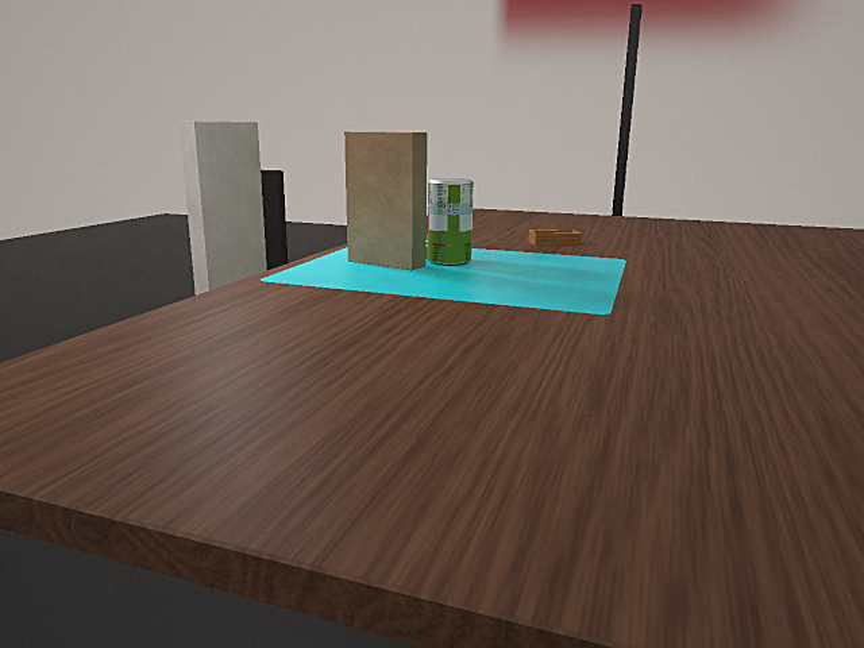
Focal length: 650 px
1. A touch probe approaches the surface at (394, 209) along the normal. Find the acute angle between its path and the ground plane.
0 degrees
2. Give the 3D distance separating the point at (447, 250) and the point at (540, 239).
251 mm
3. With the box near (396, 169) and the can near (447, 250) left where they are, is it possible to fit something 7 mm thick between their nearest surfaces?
yes
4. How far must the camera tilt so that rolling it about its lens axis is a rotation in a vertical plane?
17 degrees
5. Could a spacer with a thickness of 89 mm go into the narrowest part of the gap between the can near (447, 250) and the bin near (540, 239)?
yes
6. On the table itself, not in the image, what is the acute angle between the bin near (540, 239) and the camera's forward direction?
83 degrees
